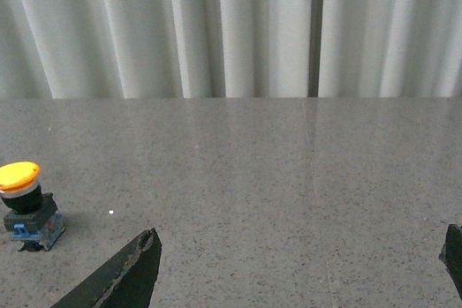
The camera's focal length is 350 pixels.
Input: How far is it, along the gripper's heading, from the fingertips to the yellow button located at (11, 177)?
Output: Roughly 16.8 cm.
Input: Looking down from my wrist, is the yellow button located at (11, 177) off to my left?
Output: Yes.
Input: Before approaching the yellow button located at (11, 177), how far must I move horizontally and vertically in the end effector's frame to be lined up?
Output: 21.8 cm left and 8.9 cm down.
